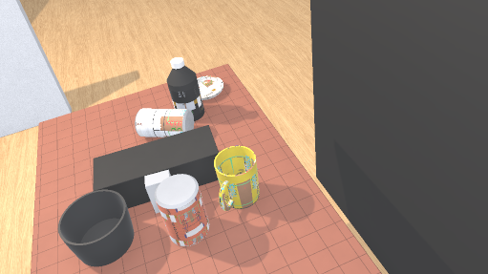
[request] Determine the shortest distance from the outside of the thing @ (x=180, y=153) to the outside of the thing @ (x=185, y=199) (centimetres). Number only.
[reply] 6
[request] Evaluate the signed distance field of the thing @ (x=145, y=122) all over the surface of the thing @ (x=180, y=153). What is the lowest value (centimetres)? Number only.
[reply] 4
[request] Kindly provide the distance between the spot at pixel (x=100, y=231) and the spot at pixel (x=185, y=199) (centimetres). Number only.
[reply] 22
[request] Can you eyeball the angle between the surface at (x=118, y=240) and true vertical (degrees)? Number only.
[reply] 5
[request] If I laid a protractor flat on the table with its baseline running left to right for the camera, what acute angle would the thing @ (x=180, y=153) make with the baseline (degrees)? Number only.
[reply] 17
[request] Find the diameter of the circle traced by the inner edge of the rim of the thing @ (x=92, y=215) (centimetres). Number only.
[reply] 11
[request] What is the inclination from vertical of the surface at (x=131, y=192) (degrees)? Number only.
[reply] 0
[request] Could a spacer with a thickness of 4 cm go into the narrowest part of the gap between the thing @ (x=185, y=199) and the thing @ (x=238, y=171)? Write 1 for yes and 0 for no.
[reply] 0
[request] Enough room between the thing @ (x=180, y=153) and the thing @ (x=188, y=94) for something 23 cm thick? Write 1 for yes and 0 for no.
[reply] 0
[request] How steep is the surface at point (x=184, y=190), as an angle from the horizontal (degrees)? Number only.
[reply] 0
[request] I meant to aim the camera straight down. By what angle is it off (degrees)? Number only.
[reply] 49
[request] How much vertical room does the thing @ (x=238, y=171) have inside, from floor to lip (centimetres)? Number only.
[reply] 9
